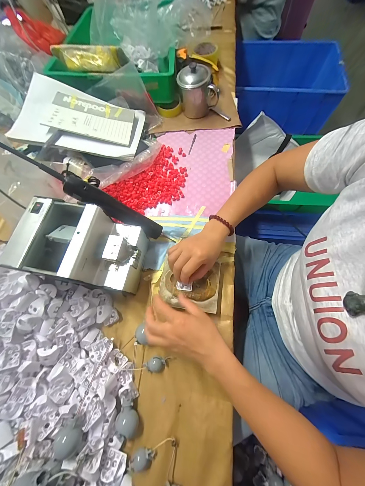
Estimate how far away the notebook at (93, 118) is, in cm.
50.1
